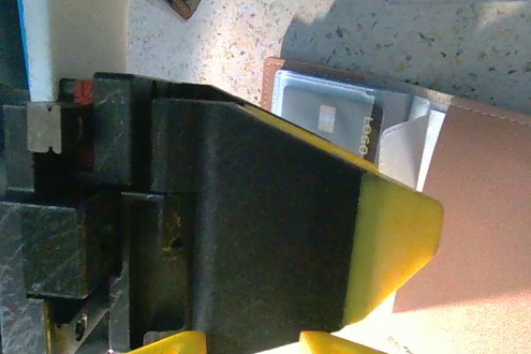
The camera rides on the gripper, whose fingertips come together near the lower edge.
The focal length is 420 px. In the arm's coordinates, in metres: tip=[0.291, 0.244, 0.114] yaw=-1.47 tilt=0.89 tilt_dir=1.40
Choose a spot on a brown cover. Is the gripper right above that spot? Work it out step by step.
Brown cover: at (502, 224)
Spot straight below the gripper: (464, 241)
Gap right in the image ≈ 0.012 m
Gap up in the image ≈ 0.010 m
Image right, in the arm's axes = (cos(yaw), sin(yaw)) = (cos(-1.47), sin(-1.47)) = (0.101, -0.995)
Image up, in the arm's axes = (-sin(yaw), cos(yaw)) = (0.995, 0.101)
Move = gap right * image right + gap up * image up = 0.012 * (0.101, -0.995) + 0.010 * (0.995, 0.101) = (0.011, -0.011) m
Target = tip + move = (0.291, 0.244) + (0.011, -0.011) = (0.302, 0.233) m
Length of the move = sqrt(0.011^2 + (-0.011)^2) = 0.016 m
Lined up (within 0.02 m)? 0.016 < 0.02, so yes
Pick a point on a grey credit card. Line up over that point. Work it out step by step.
Grey credit card: at (332, 117)
Spot straight below the gripper: (464, 241)
Gap right in the image ≈ -0.053 m
Gap up in the image ≈ 0.045 m
Image right, in the arm's axes = (cos(yaw), sin(yaw)) = (cos(-1.47), sin(-1.47)) = (0.101, -0.995)
Image up, in the arm's axes = (-sin(yaw), cos(yaw)) = (0.995, 0.101)
Move = gap right * image right + gap up * image up = -0.053 * (0.101, -0.995) + 0.045 * (0.995, 0.101) = (0.039, 0.057) m
Target = tip + move = (0.291, 0.244) + (0.039, 0.057) = (0.330, 0.301) m
Length of the move = sqrt(0.039^2 + 0.057^2) = 0.069 m
Lined up before moving (within 0.02 m)? 0.069 >= 0.02, so no
